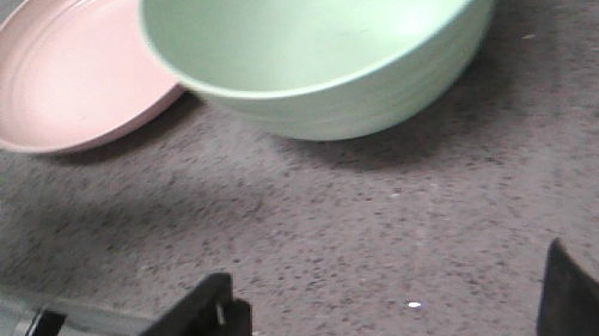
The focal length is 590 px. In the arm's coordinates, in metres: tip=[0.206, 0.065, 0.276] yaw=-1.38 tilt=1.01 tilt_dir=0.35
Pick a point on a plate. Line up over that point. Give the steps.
Plate: at (84, 83)
Going straight down, the gripper lands: below the image
Error right in the image ≈ -0.264 m
Error up in the image ≈ 0.256 m
Image right, in the arm's axes = (cos(yaw), sin(yaw)) = (cos(-1.38), sin(-1.38)) = (0.190, -0.982)
Image up, in the arm's axes = (-sin(yaw), cos(yaw)) = (0.982, 0.190)
Move = error right × image right + error up × image up = -0.264 × (0.190, -0.982) + 0.256 × (0.982, 0.190) = (0.201, 0.308) m
New position = tip + move = (0.206, 0.065) + (0.201, 0.308) = (0.407, 0.373) m
Length of the move = √(0.201² + 0.308²) = 0.368 m
Lined up already (within 0.02 m)? 0.368 ≥ 0.02, so no
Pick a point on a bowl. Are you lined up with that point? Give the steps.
Bowl: at (319, 7)
Going straight down, the gripper lands: below the image
Error right in the image ≈ -0.077 m
Error up in the image ≈ 0.265 m
Image right, in the arm's axes = (cos(yaw), sin(yaw)) = (cos(-1.38), sin(-1.38)) = (0.190, -0.982)
Image up, in the arm's axes = (-sin(yaw), cos(yaw)) = (0.982, 0.190)
Move = error right × image right + error up × image up = -0.077 × (0.190, -0.982) + 0.265 × (0.982, 0.190) = (0.246, 0.126) m
New position = tip + move = (0.206, 0.065) + (0.246, 0.126) = (0.452, 0.191) m
Length of the move = √(0.246² + 0.126²) = 0.276 m
Lined up (within 0.02 m)? 0.276 ≥ 0.02, so no
